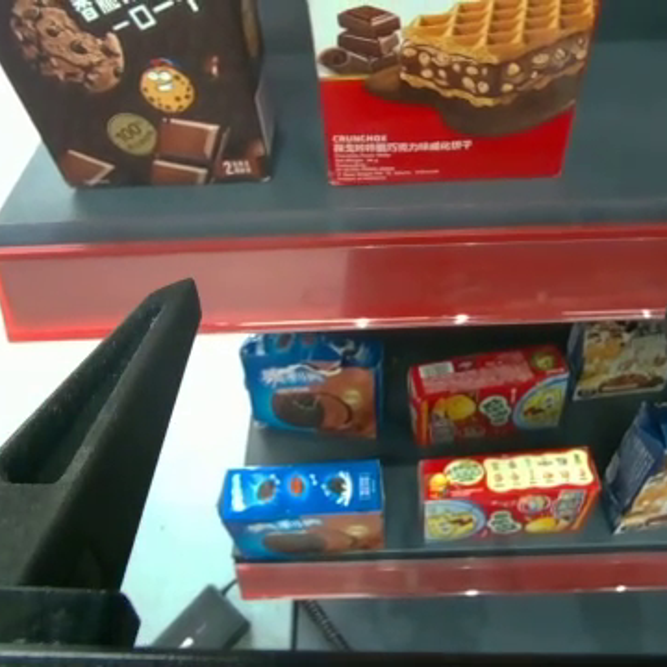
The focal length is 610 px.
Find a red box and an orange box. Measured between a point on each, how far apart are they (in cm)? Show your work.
Red box: pixel (484, 395), depth ≈ 57.6 cm
Orange box: pixel (504, 493), depth ≈ 50.3 cm
Difference across the image ≈ 7.5 cm
Depth difference = 57.6 − 50.3 = 7.3 cm
Distance = √(difference across the image² + depth difference²) = √(7.5² + 7.3²) = 10.5 cm
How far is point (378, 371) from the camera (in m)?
0.583
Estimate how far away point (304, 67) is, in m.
0.303
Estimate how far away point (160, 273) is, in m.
0.238
